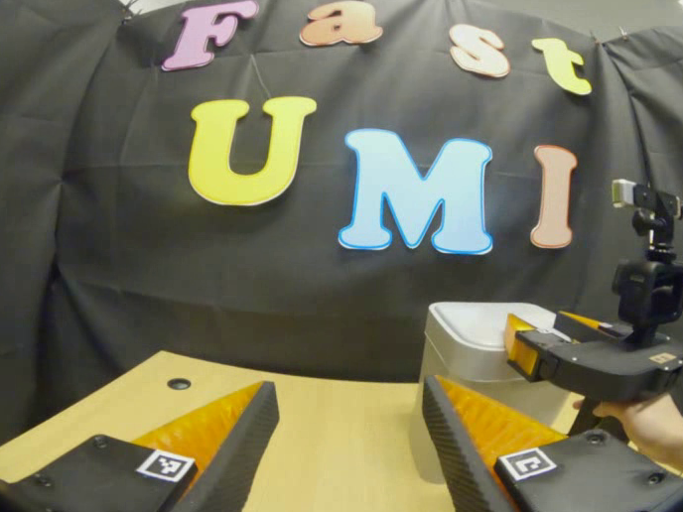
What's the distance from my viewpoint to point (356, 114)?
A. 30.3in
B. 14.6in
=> A
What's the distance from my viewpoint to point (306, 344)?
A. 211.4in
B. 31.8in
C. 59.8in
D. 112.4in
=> B
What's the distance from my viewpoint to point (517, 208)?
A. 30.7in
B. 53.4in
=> A
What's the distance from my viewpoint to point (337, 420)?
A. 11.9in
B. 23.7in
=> B
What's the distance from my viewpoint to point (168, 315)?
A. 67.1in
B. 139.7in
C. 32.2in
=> C
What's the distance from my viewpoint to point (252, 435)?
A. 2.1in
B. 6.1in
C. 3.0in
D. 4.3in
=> D
